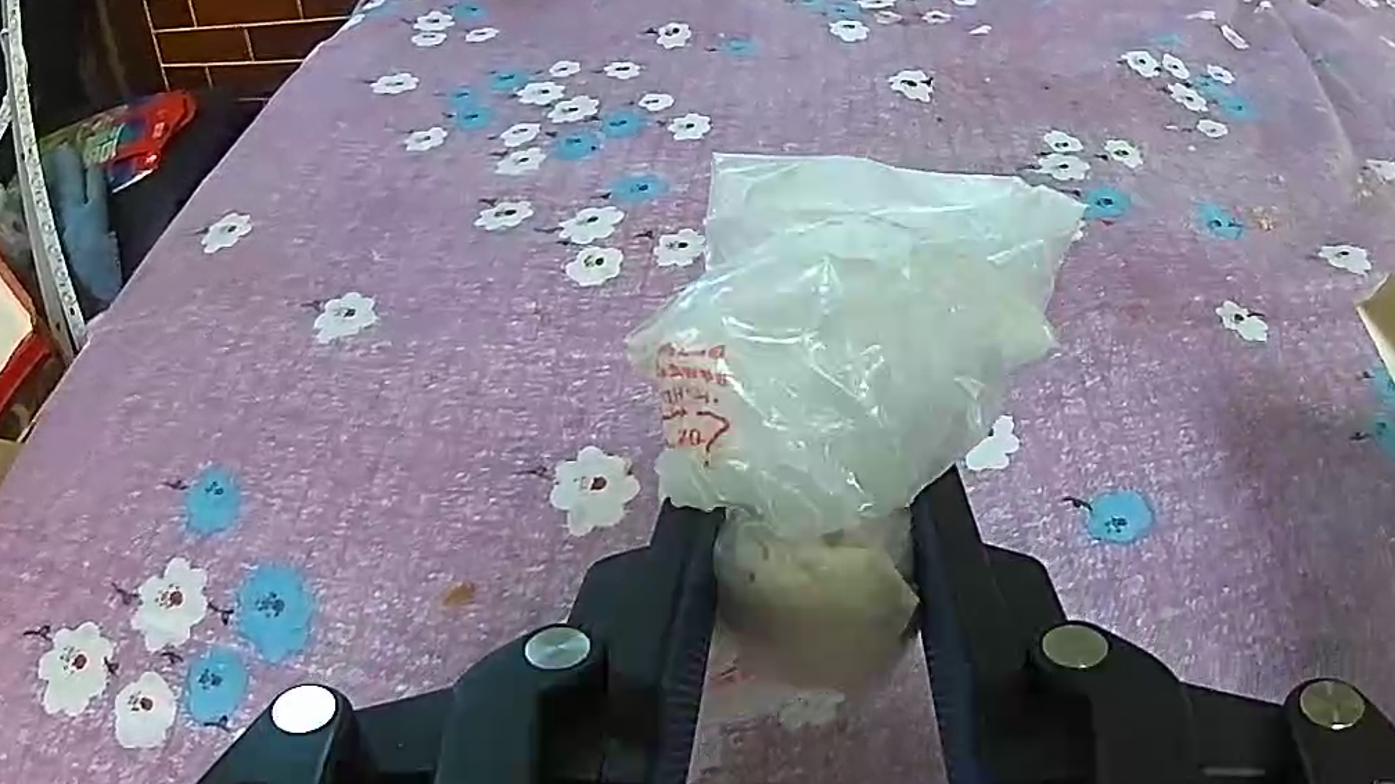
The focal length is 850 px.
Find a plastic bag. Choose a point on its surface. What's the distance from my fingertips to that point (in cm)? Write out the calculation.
Where the fingertips would meet: pixel (816, 487), depth ≈ 13.1 cm
Plastic bag: pixel (840, 351), depth ≈ 9.2 cm
Ahead = object depth − fingertip depth = 9.2 − 13.1 = -3.9 cm
Right of the fingertips ≈ 0.3 cm
Down from the fingertips ≈ -2.5 cm
Total distance = √(ahead² + right² + down²) = √((-3.9)² + 0.3² + (-2.5)²) = 4.6 cm
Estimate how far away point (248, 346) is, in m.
0.231
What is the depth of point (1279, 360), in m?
0.252
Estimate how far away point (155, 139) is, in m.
0.751
